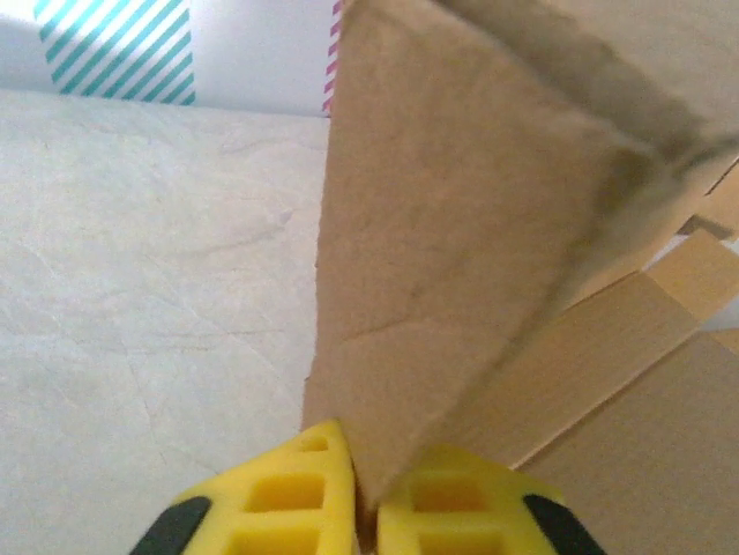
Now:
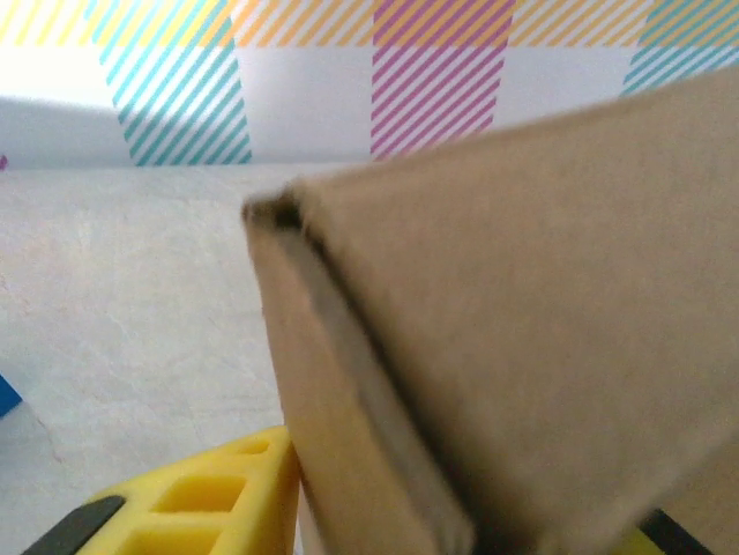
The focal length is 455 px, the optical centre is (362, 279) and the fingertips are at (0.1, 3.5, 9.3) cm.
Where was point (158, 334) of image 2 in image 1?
[86, 268]
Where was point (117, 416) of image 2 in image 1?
[35, 350]
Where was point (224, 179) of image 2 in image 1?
[163, 118]
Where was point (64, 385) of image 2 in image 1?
out of view
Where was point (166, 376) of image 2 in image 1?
[96, 311]
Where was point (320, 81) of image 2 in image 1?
[277, 25]
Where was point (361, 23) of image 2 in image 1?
out of view
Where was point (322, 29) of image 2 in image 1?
out of view
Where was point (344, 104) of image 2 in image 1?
[300, 54]
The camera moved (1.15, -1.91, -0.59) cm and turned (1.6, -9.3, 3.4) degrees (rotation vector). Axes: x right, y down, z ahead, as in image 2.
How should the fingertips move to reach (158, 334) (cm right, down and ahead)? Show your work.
Match in image 1: (86, 268)
Lens distortion: small
Without the rotation = (86, 268) rotated by (-1.6, 9.3, -3.4) degrees = (179, 294)
Disparity in y = 294 - 334 = -40 px
Pixels from centre = 294 - 279 = 15 px
Depth = (focal length * move down - pixels from centre * move ahead) / disparity = (455 * (-1.91) - 15 * (-0.59)) / (-40) = (-869.05 - (-8.85)) / (-40) = -860.2 / (-40) = 21.5 cm
Right of the camera = (x - centre x) * depth / focal length = (158 - 362) * 21.5 / 455 = -9.6 cm
Down from the camera = (y - centre y) * depth / focal length = (334 - 279) * 21.5 / 455 = 2.6 cm
Offset = (right, down, depth) - fingertips = (-9.6, 2.6, 21.5) - (0.1, 3.5, 9.3) = (-9.7, -0.9, 12.2) cm
Between the fingers? no
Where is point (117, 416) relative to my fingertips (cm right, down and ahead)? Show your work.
Match in image 1: (35, 350)
Lens distortion: small
Without the rotation = (35, 350) rotated by (-1.6, 9.3, -3.4) degrees = (139, 371)
Disparity in y = 371 - 416 = -45 px
Pixels from centre = 371 - 279 = 92 px
Depth = (focal length * move down - pixels from centre * move ahead) / disparity = (455 * (-1.91) - 92 * (-0.59)) / (-45) = (-869.05 - (-54.28)) / (-45) = -814.77 / (-45) = 18.1 cm
Right of the camera: about -9.9 cm
Down from the camera: about 5.5 cm
Offset = (right, down, depth) - fingertips = (-9.9, 5.5, 18.1) - (0.1, 3.5, 9.3) = (-10.0, 2.0, 8.8) cm
Between the fingers? no
